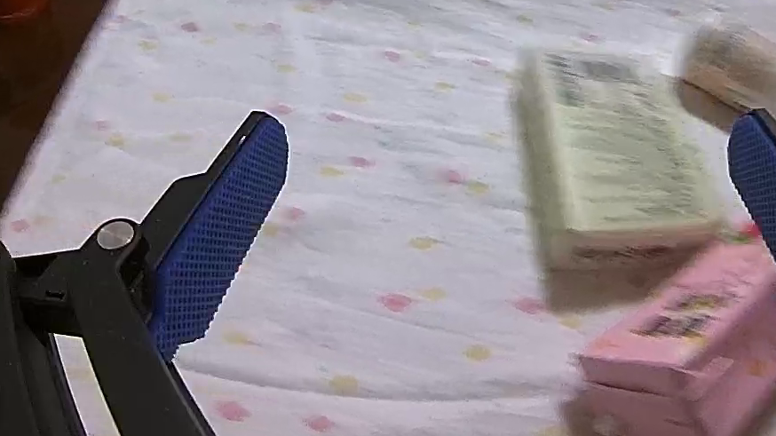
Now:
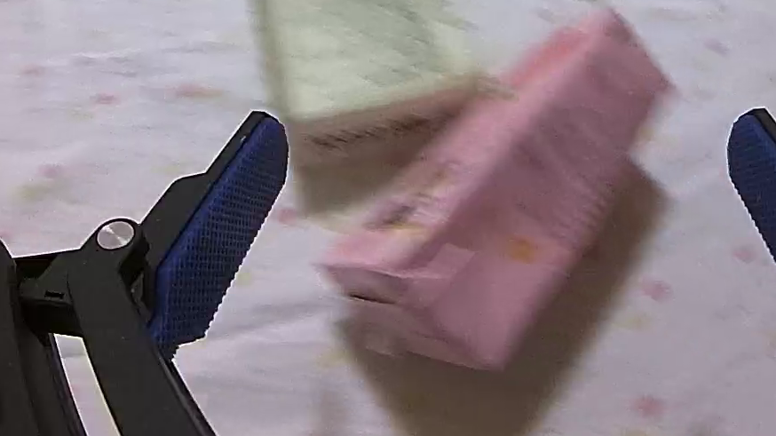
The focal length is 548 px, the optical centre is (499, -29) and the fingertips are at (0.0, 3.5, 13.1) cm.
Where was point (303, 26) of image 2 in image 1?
[580, 147]
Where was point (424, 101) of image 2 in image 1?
[674, 234]
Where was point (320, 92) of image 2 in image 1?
[598, 213]
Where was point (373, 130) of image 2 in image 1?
[628, 249]
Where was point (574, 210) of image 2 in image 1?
out of view
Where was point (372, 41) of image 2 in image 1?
[641, 175]
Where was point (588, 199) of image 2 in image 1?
out of view
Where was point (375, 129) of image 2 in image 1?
[629, 249]
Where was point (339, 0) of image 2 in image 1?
[612, 131]
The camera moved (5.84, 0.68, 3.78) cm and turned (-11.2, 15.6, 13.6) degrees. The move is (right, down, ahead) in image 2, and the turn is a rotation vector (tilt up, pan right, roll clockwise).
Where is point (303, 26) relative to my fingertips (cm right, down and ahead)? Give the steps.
In image 1: (580, 147)
Lens distortion: too large to triangulate
Depth ≈ 19.6 cm
Right of the camera ≈ -7.4 cm
Down from the camera ≈ 2.1 cm
From the fingertips = (right, down, depth) − fingertips = (-7.4, 2.1, 19.6) − (0.0, 3.5, 13.1) = (-7.4, -1.4, 6.5) cm
If I closed now, would that point be between the fingertips? no
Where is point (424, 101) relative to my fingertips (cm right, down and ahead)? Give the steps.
In image 1: (674, 234)
Lens distortion: too large to triangulate
Depth ≈ 18.6 cm
Right of the camera ≈ -2.6 cm
Down from the camera ≈ 4.6 cm
From the fingertips = (right, down, depth) − fingertips = (-2.6, 4.6, 18.6) − (0.0, 3.5, 13.1) = (-2.6, 1.1, 5.5) cm
If I closed now, would that point be between the fingertips? no
